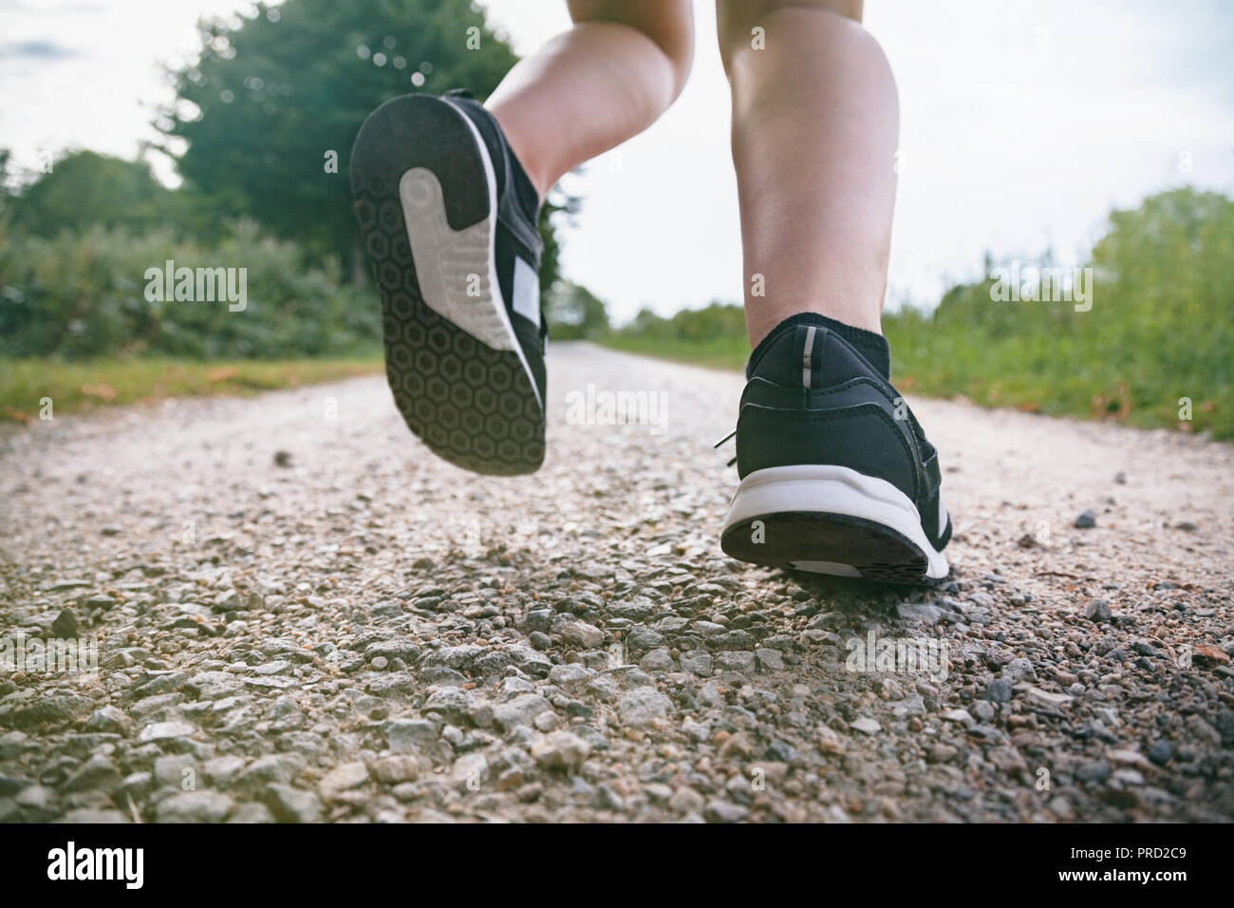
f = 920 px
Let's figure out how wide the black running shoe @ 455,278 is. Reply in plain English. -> Just about 91 millimetres.
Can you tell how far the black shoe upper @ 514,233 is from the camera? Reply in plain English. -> The depth is 544 millimetres.
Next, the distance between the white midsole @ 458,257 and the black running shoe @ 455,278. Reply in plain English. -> roughly 12 millimetres
